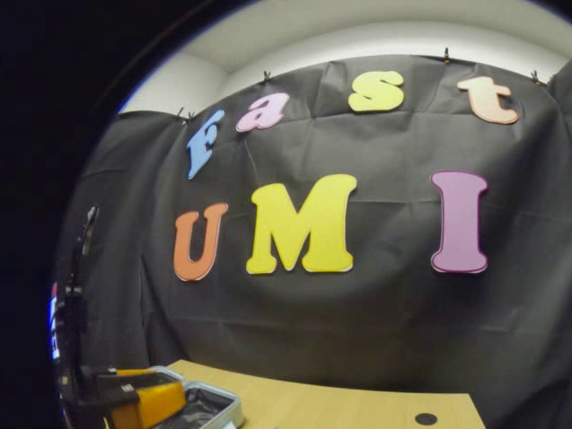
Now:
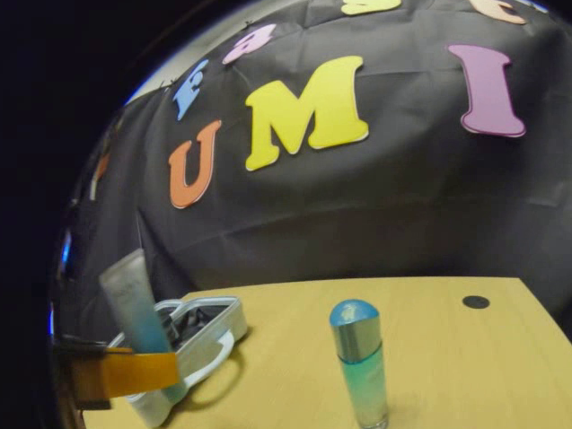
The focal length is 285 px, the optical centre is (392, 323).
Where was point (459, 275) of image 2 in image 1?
[416, 391]
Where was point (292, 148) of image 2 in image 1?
[287, 264]
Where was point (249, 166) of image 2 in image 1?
[248, 268]
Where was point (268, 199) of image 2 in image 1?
[263, 304]
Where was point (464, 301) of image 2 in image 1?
[417, 417]
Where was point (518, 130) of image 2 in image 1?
[480, 265]
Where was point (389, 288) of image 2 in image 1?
[358, 398]
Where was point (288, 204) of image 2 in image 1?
[280, 314]
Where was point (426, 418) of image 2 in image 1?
out of view
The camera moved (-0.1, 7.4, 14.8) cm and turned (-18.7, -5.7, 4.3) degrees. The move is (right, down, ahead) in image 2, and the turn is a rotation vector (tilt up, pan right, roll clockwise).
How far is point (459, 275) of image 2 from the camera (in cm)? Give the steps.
Same point in image 1: (416, 391)
Lens distortion: too large to triangulate
Depth ≈ 67.0 cm
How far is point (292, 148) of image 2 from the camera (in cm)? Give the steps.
Same point in image 1: (287, 264)
Lens distortion: too large to triangulate
Depth ≈ 52.6 cm
